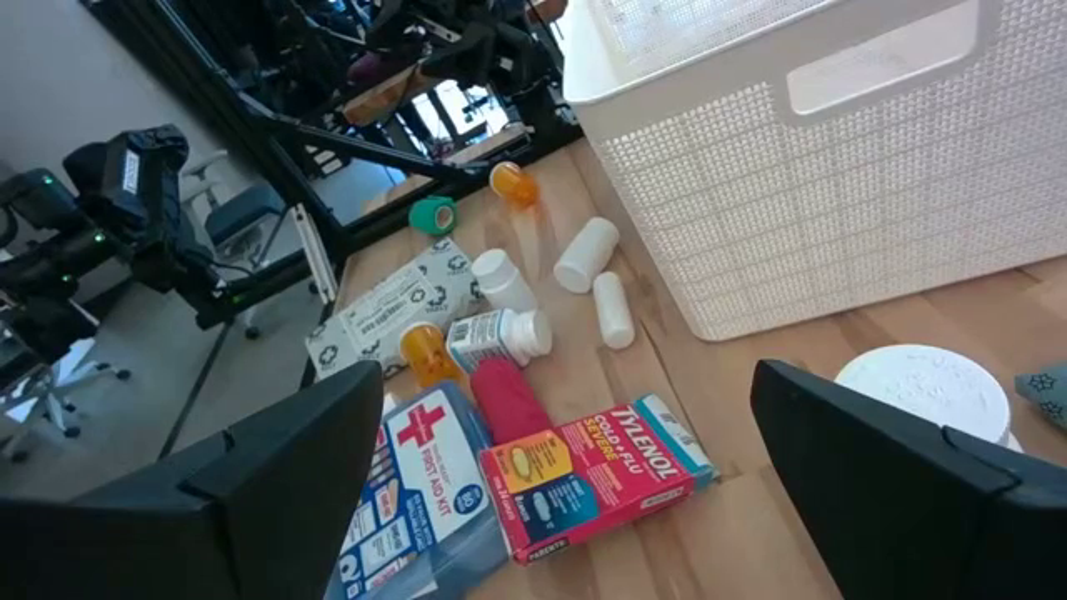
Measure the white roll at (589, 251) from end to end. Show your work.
True size ≈ 7.8 cm
Edge pixels: (564, 288), (609, 222)
Apparent size = sqrt((609 - 564)^2 + (288 - 222)^2) = 80 px
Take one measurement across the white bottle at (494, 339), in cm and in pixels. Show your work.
True size ≈ 8.9 cm
Edge pixels: (447, 346), (550, 333)
Apparent size = sqrt((550 - 447)^2 + (346 - 333)^2) = 104 px
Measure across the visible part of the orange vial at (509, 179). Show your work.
True size ≈ 6.7 cm
Edge pixels: (495, 166), (533, 203)
Apparent size = sqrt((533 - 495)^2 + (203 - 166)^2) = 53 px
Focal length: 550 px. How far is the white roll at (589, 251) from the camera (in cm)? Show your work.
Distance = focal length * true size / apparent size = 550 * 7.8 / 80 = 53.6 cm
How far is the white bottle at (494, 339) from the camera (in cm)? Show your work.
Distance = focal length * true size / apparent size = 550 * 8.9 / 104 = 47.1 cm
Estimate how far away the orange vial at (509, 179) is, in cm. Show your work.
Distance = focal length * true size / apparent size = 550 * 6.7 / 53 = 69.5 cm
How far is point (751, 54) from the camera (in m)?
0.252
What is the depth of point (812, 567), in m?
0.276
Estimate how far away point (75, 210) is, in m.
0.691
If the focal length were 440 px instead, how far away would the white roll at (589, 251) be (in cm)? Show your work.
Distance = focal length * true size / apparent size = 440 * 7.8 / 80 = 42.9 cm
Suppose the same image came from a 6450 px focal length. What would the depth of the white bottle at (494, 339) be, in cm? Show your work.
Distance = focal length * true size / apparent size = 6450 * 8.9 / 104 = 552.0 cm
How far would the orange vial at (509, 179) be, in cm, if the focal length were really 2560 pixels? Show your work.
Distance = focal length * true size / apparent size = 2560 * 6.7 / 53 = 323.6 cm
